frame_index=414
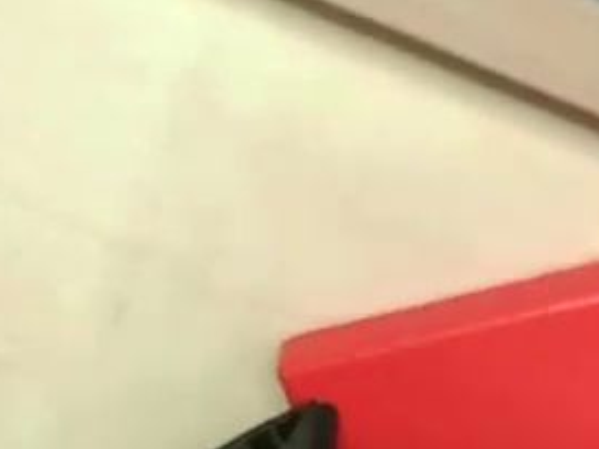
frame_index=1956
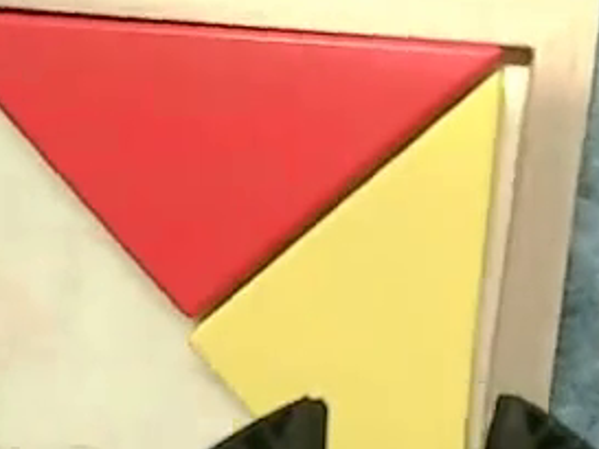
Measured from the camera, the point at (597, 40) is 163 millimeters away.
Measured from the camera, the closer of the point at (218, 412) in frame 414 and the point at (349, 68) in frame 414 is the point at (349, 68) in frame 414.
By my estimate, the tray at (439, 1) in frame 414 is 99 millimeters from the camera.
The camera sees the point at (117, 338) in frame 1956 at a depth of 182 millimeters.
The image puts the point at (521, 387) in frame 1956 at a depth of 164 millimeters.
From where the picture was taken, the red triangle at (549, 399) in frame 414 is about 116 millimeters away.
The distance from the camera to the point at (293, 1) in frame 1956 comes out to 162 millimeters.
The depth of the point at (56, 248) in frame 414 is 121 millimeters.
